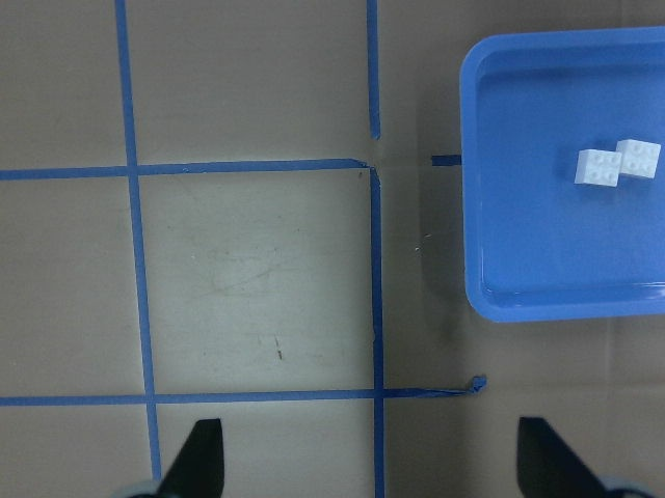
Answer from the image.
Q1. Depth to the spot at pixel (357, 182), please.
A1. 47.9 cm.

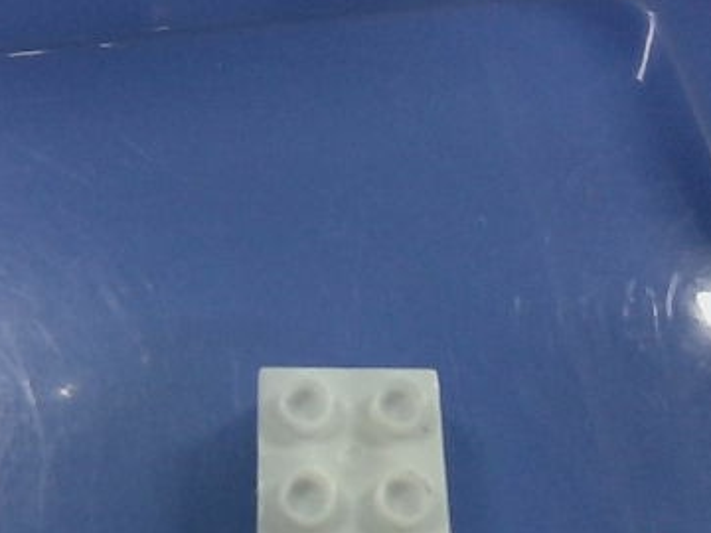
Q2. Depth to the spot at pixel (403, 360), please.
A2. 18.7 cm.

